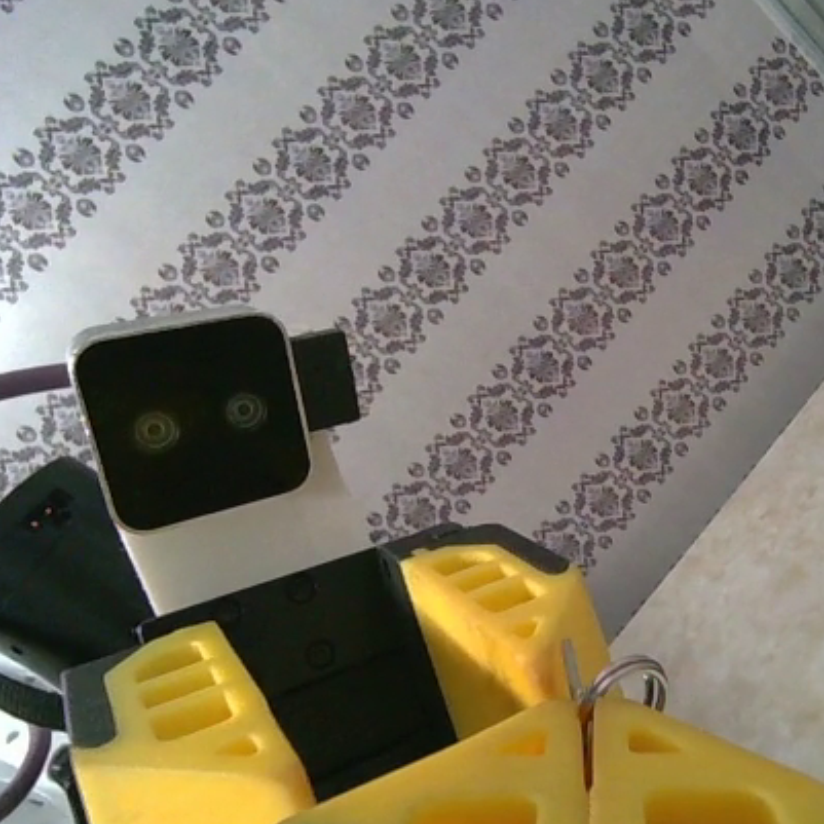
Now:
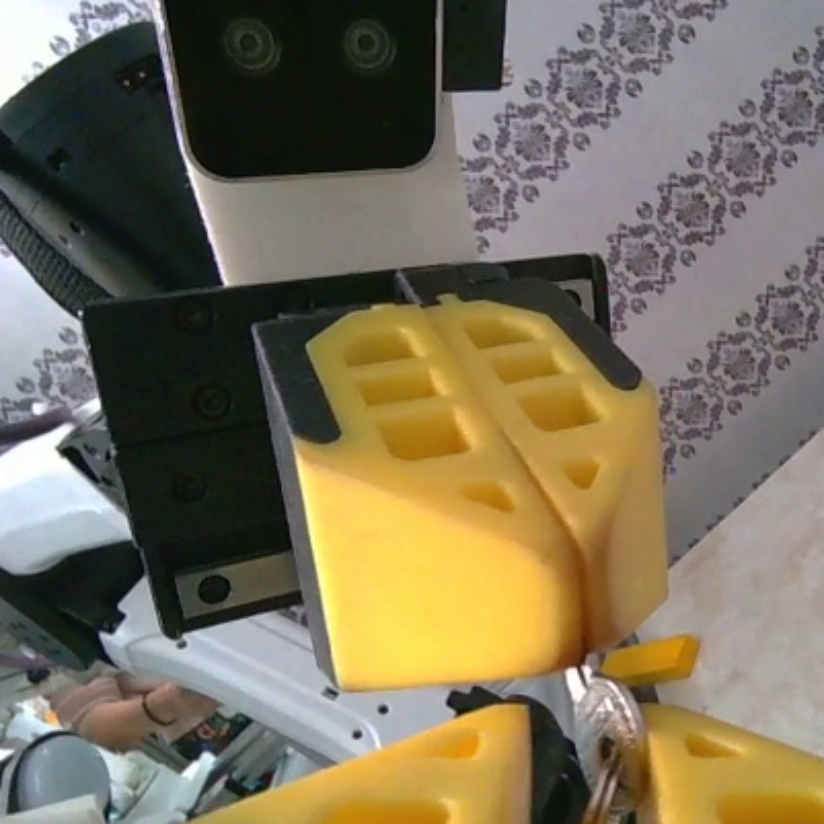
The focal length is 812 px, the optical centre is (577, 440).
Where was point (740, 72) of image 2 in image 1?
[571, 246]
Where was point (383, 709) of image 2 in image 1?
out of view
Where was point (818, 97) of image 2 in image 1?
[642, 261]
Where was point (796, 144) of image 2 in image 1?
[628, 302]
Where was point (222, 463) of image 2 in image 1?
moved
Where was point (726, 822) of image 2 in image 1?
on the gripper
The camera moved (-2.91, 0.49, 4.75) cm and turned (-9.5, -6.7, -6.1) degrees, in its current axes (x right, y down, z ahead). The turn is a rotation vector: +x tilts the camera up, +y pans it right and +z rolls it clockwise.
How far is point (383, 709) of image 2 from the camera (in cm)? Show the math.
Match in image 1: out of view, so can't triangulate
Estimated depth ~ 43.7 cm
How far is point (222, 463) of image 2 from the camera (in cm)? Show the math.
Match in image 1: it moved, so can't triangulate
Estimated depth ~ 14.6 cm
